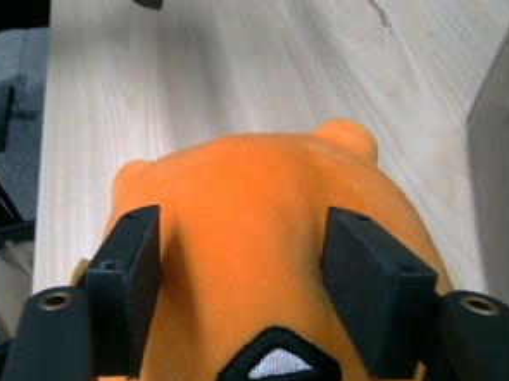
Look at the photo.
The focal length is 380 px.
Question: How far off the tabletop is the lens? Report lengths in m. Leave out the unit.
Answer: 0.19

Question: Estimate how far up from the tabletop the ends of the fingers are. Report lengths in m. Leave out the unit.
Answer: 0.09

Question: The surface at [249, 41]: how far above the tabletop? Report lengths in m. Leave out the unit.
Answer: 0.00

